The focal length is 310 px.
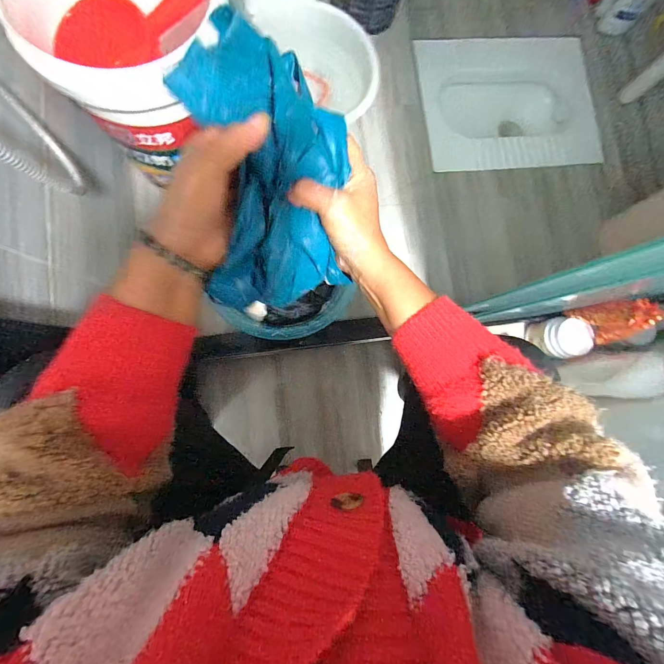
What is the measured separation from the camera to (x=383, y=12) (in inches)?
33.63

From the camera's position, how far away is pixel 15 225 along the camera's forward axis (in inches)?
17.22

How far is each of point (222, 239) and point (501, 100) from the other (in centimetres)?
124.4

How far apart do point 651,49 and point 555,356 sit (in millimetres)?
990

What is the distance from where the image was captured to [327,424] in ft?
2.58

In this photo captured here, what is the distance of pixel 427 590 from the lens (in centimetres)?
17.9

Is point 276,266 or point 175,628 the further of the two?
point 276,266

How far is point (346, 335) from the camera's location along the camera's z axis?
80.3 centimetres

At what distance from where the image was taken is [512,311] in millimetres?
818

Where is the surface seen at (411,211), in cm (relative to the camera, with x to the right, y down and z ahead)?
(22.4, -33.7, 86.1)

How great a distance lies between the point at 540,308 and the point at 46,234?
1.02m

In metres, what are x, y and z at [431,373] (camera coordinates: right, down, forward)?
(0.086, 0.036, 0.269)

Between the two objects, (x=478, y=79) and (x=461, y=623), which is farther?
(x=478, y=79)

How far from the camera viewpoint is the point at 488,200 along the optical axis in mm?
895

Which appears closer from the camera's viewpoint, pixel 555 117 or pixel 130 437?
pixel 130 437

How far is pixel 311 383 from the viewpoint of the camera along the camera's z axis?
79.0 centimetres

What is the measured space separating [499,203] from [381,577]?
0.99m

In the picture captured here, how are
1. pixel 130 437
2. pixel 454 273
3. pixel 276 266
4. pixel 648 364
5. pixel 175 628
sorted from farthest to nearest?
pixel 454 273
pixel 648 364
pixel 276 266
pixel 130 437
pixel 175 628

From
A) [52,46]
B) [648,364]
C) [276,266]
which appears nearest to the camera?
[276,266]

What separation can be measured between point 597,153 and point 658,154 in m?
0.23

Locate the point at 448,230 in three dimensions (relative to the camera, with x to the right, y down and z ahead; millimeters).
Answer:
(329, -287, 868)

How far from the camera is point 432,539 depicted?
20.3cm

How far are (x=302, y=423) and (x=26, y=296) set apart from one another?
562mm
